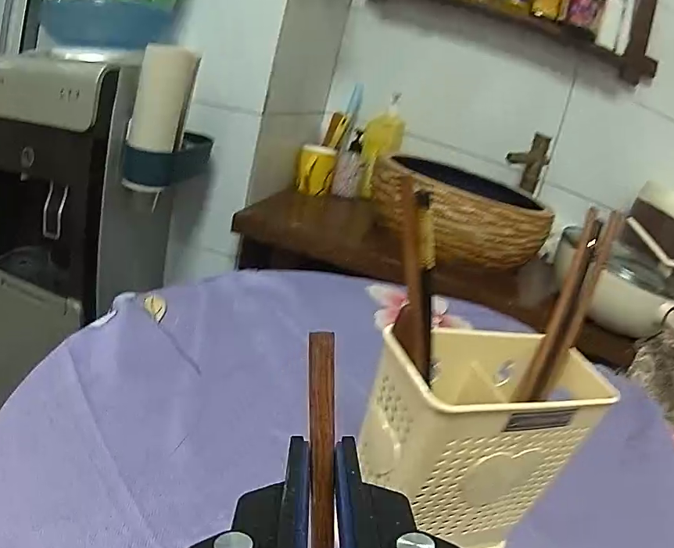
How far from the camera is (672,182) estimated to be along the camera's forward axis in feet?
3.45

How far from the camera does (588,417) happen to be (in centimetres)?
24.7

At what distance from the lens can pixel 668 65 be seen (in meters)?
0.95

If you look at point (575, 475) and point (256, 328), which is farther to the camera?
point (256, 328)

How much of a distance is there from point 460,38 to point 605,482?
3.474 feet

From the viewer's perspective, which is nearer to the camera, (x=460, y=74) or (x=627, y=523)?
(x=627, y=523)

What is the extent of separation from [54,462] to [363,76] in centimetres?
113.9

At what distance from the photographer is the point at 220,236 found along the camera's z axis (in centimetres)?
97.2

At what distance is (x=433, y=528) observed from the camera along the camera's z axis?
0.26 m

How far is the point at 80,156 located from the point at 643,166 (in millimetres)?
1267

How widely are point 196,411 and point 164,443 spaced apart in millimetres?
46

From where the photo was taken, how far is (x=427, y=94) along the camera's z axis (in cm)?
115.4

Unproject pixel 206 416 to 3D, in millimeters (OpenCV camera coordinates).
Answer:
(-107, 115, 372)

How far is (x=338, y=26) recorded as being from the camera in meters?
1.09

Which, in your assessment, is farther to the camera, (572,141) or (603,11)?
(572,141)

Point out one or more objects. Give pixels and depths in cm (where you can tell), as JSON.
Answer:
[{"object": "cream perforated utensil holder", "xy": [477, 448], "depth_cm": 22.6}, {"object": "brown wooden chopstick", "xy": [322, 385]}, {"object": "water dispenser", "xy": [47, 198]}]

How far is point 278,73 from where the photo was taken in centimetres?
86.9

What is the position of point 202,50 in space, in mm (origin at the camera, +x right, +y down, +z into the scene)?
(-256, -443, 846)
